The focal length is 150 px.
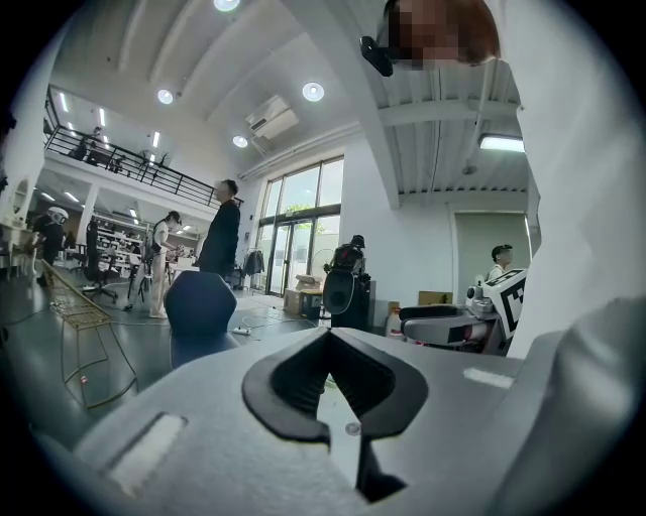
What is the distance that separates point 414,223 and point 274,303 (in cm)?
368.8

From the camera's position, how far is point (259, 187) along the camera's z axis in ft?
17.979

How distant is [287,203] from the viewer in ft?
16.397

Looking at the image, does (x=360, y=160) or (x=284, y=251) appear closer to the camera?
(x=360, y=160)

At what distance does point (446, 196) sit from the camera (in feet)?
7.805

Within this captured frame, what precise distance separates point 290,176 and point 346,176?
2.542m

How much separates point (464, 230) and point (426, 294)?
1.454m

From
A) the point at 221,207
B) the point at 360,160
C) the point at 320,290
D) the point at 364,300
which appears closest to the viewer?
the point at 221,207

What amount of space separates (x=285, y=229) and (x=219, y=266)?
12.243 feet

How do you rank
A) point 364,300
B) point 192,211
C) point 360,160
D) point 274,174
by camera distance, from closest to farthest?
1. point 364,300
2. point 360,160
3. point 192,211
4. point 274,174

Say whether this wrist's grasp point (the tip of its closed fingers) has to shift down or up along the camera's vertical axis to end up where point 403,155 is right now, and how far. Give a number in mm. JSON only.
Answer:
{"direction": "up", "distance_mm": 1465}

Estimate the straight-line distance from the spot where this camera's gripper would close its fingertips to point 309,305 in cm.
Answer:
289.5

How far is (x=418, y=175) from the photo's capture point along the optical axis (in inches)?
84.74

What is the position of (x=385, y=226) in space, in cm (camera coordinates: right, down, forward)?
(126.3, -55.3, 301.4)

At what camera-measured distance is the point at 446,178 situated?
6.748 feet

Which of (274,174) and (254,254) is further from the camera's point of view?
(274,174)

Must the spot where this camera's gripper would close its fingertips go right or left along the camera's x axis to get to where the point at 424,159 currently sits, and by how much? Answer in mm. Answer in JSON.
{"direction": "right", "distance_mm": 1461}

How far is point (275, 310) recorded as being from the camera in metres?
3.049

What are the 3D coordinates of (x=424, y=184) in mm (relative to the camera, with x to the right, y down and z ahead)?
(1850, -1258, 2379)

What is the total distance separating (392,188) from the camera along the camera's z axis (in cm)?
233.0

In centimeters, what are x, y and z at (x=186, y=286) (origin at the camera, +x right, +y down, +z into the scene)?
(-83.5, 20.7, 72.1)

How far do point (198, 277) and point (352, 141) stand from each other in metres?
4.747

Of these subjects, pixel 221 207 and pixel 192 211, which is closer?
pixel 221 207

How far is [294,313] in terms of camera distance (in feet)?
9.836

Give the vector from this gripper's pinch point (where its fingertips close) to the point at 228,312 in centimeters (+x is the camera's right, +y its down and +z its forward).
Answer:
(-65.1, 35.3, 77.4)

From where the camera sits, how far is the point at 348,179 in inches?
142.11

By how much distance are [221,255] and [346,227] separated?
8.932 ft
